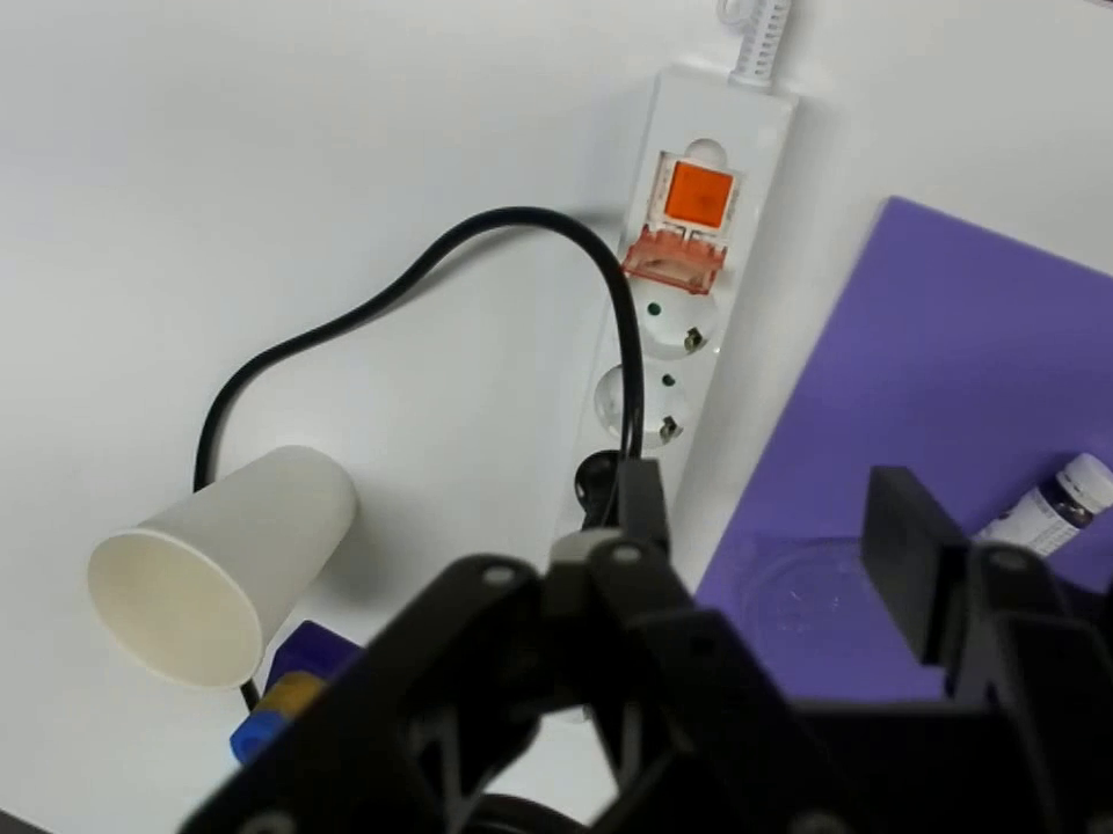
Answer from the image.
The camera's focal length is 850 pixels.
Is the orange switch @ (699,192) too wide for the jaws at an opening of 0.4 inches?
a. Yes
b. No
a.
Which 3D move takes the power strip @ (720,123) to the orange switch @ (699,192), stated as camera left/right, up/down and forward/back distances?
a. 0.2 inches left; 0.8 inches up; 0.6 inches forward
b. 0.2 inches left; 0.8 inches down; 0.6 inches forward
b.
